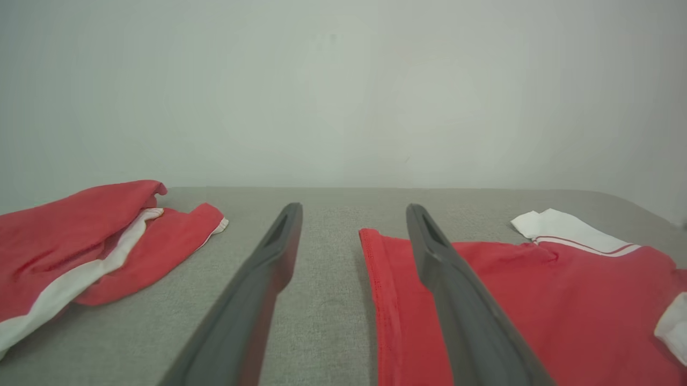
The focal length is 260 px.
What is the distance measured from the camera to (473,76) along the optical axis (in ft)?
1.88

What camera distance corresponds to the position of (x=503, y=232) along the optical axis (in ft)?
1.16

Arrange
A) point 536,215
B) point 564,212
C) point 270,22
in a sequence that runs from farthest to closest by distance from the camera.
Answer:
point 270,22
point 564,212
point 536,215

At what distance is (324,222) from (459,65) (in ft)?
1.57

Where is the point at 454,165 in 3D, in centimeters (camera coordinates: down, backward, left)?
(-9.7, -66.6, -28.8)

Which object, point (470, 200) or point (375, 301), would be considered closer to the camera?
point (375, 301)

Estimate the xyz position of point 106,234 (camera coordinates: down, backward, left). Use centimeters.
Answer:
(3.2, -25.2, 24.0)

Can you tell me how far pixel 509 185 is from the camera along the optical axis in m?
0.72

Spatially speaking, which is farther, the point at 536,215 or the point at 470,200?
the point at 470,200

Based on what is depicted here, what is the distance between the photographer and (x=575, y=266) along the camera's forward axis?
281 mm

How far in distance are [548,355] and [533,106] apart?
63.5cm

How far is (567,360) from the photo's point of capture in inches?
7.92

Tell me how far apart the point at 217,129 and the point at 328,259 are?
1.390 feet

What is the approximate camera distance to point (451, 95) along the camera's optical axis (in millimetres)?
584

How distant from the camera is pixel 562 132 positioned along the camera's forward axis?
0.67 meters

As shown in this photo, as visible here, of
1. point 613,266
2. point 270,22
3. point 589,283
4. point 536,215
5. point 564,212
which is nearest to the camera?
point 589,283

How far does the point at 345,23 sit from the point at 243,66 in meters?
0.21

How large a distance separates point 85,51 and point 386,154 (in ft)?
2.07

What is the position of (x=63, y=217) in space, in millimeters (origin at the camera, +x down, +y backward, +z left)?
(15, -251, 288)

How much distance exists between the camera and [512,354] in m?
0.05

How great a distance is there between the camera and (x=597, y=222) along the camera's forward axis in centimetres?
41.1

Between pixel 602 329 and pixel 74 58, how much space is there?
870 mm

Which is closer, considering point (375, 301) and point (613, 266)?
point (375, 301)
